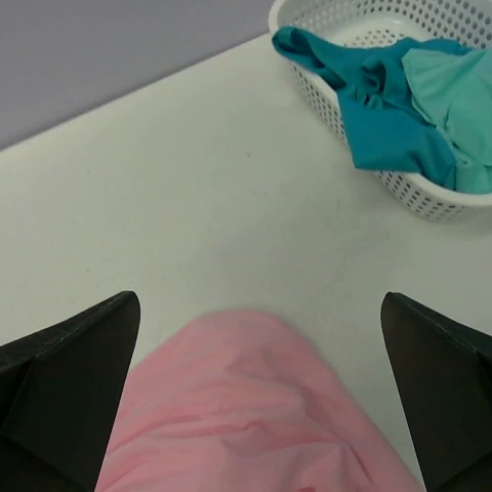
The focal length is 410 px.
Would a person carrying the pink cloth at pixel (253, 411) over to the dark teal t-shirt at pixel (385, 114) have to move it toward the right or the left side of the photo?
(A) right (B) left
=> A
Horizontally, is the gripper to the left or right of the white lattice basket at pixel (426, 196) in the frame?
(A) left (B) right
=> A
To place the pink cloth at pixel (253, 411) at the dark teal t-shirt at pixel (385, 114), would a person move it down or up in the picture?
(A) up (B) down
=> A
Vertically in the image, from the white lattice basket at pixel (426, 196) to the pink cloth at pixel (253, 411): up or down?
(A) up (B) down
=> B
